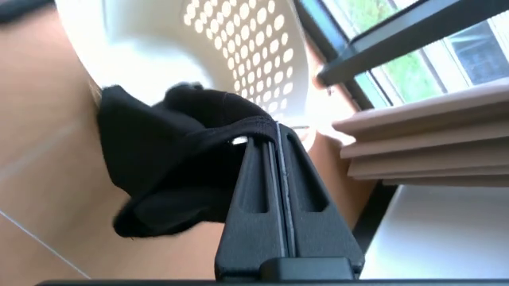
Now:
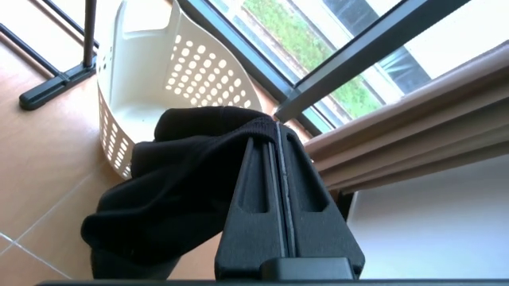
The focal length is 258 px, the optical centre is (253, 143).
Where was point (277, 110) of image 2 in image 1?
[323, 70]
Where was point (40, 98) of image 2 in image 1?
[15, 8]
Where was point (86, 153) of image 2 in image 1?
[73, 92]
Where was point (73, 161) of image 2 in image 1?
[56, 101]
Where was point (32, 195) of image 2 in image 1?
[0, 136]
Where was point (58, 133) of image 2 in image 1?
[39, 62]
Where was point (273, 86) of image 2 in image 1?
[324, 37]
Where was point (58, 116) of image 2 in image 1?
[40, 37]
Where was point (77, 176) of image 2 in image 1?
[60, 120]
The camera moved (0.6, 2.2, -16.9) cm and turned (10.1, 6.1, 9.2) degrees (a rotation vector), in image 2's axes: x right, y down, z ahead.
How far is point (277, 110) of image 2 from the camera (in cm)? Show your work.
Same point in image 1: (323, 70)
Lens distortion: small
With the camera's turn undone = (323, 70) rotated by (-10.1, -6.1, -9.2) degrees = (284, 111)
Shift in x = 284 - 277 = 7 px, too small to triangulate
Depth: about 102.1 cm
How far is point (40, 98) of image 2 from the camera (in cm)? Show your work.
Same point in image 1: (15, 8)
Lens distortion: small
With the camera's turn undone = (15, 8) rotated by (-10.1, -6.1, -9.2) degrees = (-40, 92)
Shift in x = -40 - 40 = -80 px
Pixels from centre = -40 - 253 = -293 px
Depth = (focal length * move right - pixels from centre * move ahead) / shift = (258 * 0.6 - (-293) * (-16.9)) / (-80) = (154.8 - 4951.7) / (-80) = -4796.9 / (-80) = 60.0 cm
